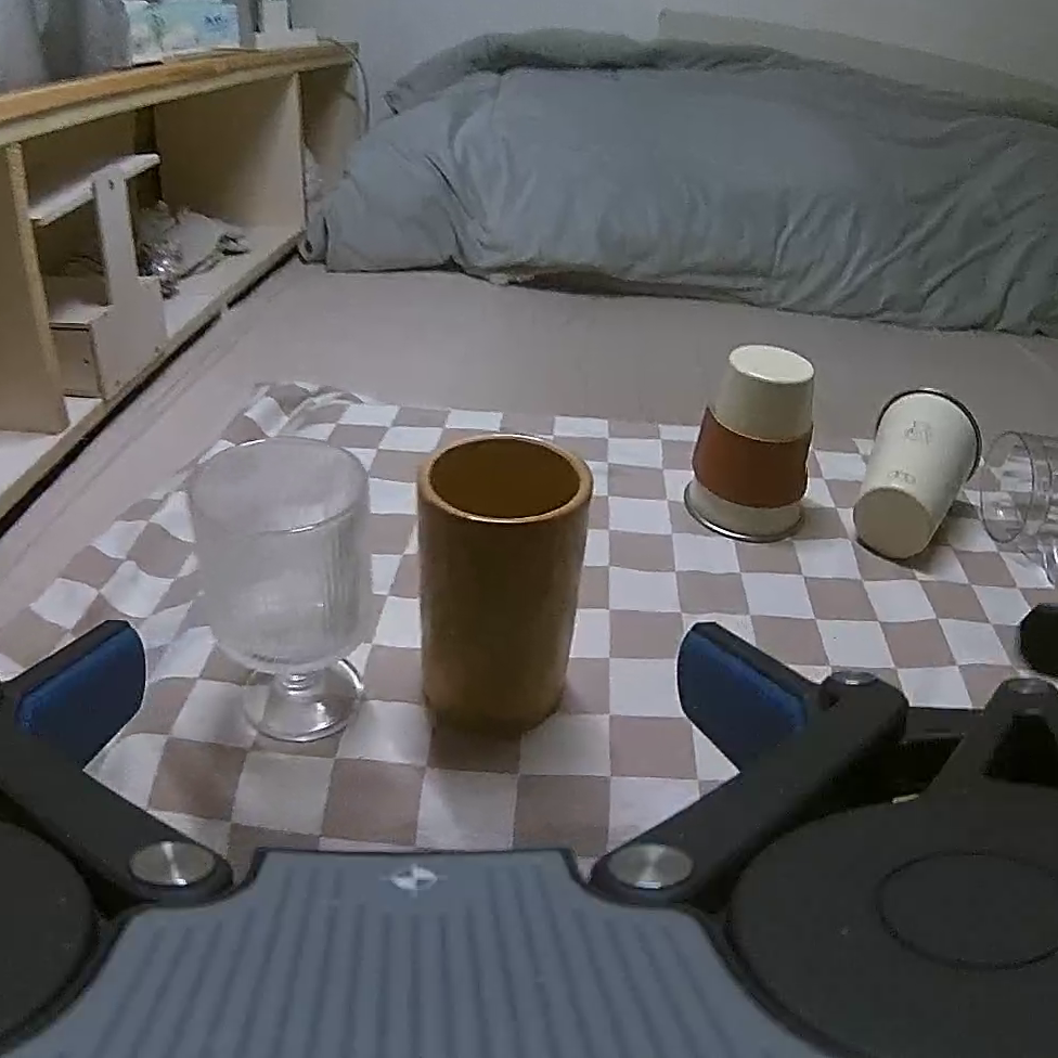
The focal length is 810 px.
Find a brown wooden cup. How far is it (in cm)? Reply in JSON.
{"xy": [501, 582], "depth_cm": 31.0}
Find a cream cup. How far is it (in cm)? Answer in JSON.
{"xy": [915, 474], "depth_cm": 43.1}
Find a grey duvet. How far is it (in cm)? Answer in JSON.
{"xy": [794, 192], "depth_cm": 105.3}
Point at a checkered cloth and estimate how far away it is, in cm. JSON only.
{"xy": [631, 626], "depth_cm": 41.4}
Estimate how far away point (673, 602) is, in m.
0.43
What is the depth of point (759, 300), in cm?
107.2
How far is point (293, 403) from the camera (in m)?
0.70
